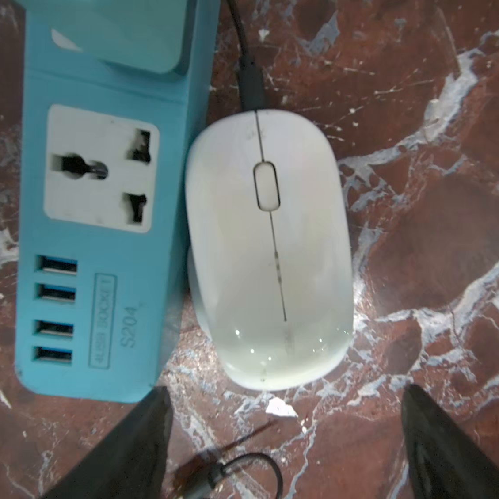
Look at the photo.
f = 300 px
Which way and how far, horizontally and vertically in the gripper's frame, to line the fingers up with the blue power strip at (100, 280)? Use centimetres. 6.4 centimetres to the left; 2.7 centimetres up
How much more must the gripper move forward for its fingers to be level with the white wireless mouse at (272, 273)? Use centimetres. 2.4 centimetres
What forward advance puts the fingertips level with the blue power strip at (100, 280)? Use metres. 0.023 metres
